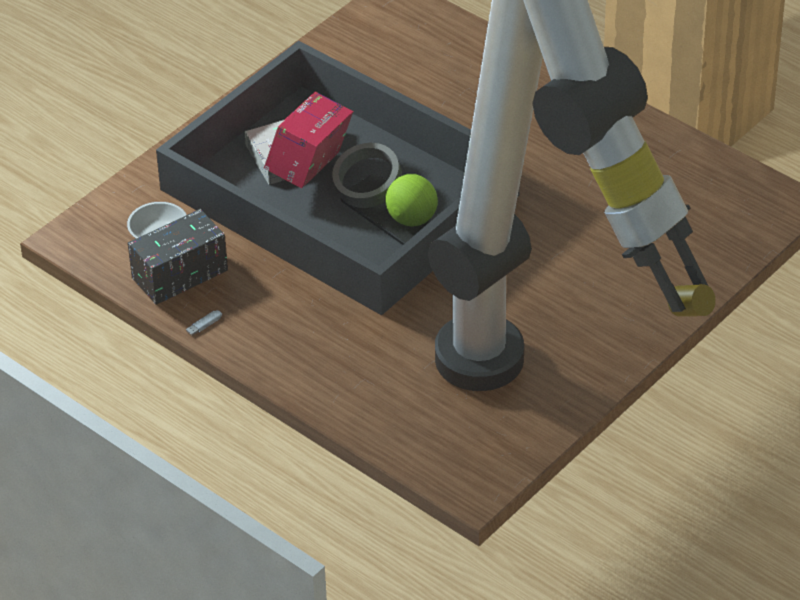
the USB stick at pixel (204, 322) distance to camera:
3.6 meters
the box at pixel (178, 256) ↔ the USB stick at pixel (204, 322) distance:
0.1 meters
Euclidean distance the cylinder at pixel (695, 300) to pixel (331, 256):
0.7 meters
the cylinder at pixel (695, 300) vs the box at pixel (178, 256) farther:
the box
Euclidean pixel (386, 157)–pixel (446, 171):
0.1 meters
